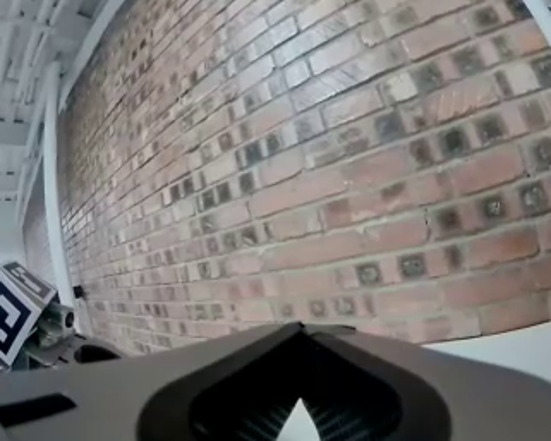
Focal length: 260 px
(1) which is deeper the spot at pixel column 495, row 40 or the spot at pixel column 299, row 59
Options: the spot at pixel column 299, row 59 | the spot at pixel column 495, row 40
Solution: the spot at pixel column 299, row 59
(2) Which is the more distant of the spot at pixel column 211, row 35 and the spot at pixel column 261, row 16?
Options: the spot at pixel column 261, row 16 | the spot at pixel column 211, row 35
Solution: the spot at pixel column 211, row 35
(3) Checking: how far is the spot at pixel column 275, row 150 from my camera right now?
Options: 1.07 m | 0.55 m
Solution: 0.55 m
